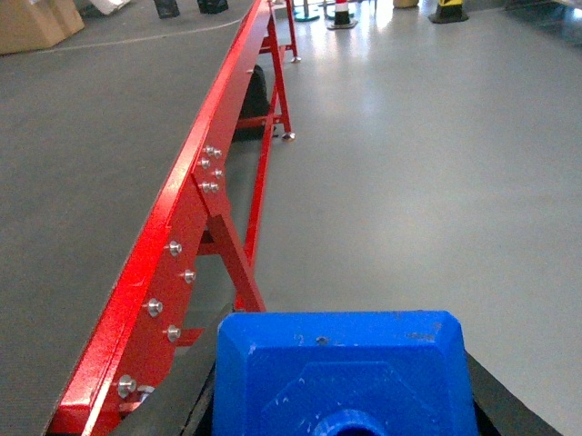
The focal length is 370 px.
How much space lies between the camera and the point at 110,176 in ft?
1.929

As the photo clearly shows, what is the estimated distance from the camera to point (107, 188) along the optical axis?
22.14 inches

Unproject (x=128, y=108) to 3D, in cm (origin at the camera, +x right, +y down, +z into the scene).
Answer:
(-37.4, -26.2, 80.1)

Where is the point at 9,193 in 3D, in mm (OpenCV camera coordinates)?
(-473, -57, 595)

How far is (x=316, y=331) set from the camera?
0.216 feet

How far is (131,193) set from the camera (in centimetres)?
54.1

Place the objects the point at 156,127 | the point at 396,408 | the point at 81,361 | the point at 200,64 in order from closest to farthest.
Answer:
the point at 396,408 < the point at 81,361 < the point at 156,127 < the point at 200,64

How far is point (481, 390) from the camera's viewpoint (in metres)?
0.069

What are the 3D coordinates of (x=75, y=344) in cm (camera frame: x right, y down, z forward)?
(-21.7, 11.4, 35.4)

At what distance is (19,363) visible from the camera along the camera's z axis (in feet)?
1.137

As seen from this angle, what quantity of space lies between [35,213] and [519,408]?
2.107 ft

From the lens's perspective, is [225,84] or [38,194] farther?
[225,84]

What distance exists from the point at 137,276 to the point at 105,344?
83 mm

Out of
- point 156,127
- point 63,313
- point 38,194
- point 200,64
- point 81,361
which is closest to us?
point 81,361

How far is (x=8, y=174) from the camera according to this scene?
644 mm

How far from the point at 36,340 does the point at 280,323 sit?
405mm

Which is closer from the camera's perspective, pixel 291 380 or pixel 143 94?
pixel 291 380

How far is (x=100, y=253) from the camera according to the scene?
45.0cm

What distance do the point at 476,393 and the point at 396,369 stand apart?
0.062 ft

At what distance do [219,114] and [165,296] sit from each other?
0.441m

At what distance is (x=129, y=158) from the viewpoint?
62.7 centimetres

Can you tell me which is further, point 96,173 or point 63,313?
point 96,173

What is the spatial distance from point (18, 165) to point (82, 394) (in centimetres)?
54.9
